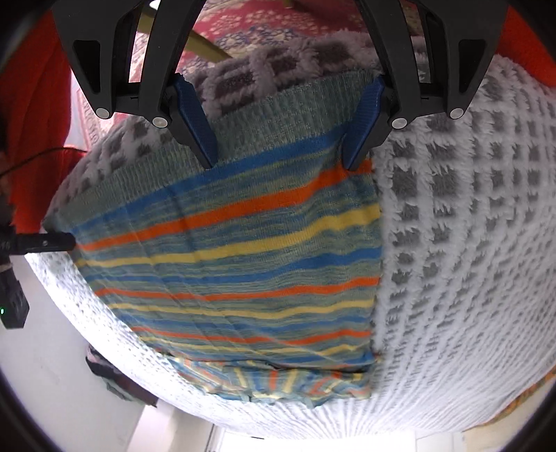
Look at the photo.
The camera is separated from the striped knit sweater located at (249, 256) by 14.3 centimeters.
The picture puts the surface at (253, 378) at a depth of 27.7 centimeters.
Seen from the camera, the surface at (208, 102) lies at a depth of 10.5 centimeters.
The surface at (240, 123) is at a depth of 10.3 centimeters.
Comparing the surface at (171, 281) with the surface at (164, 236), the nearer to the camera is the surface at (164, 236).
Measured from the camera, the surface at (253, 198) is 12.2 centimeters away.
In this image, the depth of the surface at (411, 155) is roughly 10.1 centimeters.
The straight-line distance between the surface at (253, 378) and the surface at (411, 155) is 35.9 centimeters.
